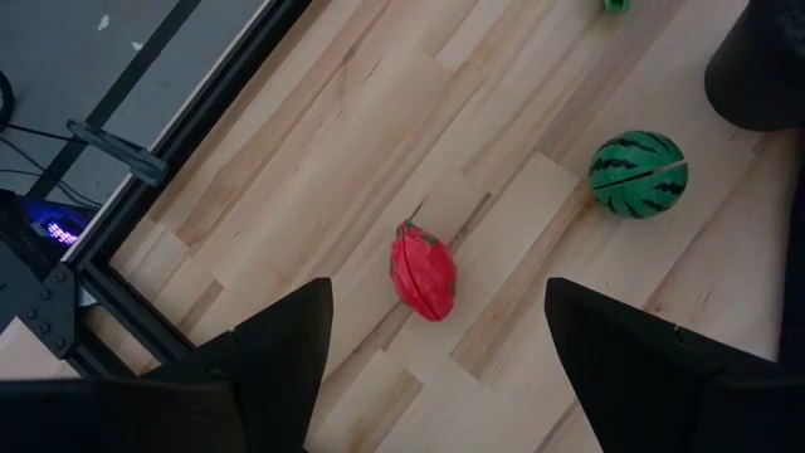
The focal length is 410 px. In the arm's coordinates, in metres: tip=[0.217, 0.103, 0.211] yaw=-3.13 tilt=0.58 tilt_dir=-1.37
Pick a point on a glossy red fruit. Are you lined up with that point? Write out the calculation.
Glossy red fruit: at (423, 266)
Spot straight below the gripper: (455, 314)
Offset right in the picture ≈ -0.022 m
Offset up in the picture ≈ 0.033 m
Picture right, in the arm's axes = (cos(yaw), sin(yaw)) = (cos(-3.13), sin(-3.13)) = (-1.000, -0.012)
Picture up, in the arm's axes = (-sin(yaw), cos(yaw)) = (0.012, -1.000)
Move = offset right × picture right + offset up × picture up = -0.022 × (-1.000, -0.012) + 0.033 × (0.012, -1.000) = (0.022, -0.033) m
New position = tip + move = (0.217, 0.103) + (0.022, -0.033) = (0.239, 0.070) m
Distance to move = √(0.022² + (-0.033)²) = 0.040 m
Lined up (within 0.02 m)? 0.040 ≥ 0.02, so no
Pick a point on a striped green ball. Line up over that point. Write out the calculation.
Striped green ball: at (638, 169)
Spot straight below the gripper: (455, 314)
Offset right in the picture ≈ 0.125 m
Offset up in the picture ≈ 0.093 m
Picture right, in the arm's axes = (cos(yaw), sin(yaw)) = (cos(-3.13), sin(-3.13)) = (-1.000, -0.012)
Picture up, in the arm's axes = (-sin(yaw), cos(yaw)) = (0.012, -1.000)
Move = offset right × picture right + offset up × picture up = 0.125 × (-1.000, -0.012) + 0.093 × (0.012, -1.000) = (-0.124, -0.095) m
New position = tip + move = (0.217, 0.103) + (-0.124, -0.095) = (0.093, 0.008) m
Distance to move = √((-0.124)² + (-0.095)²) = 0.156 m
Lined up to begin with (within 0.02 m)? 0.156 ≥ 0.02, so no
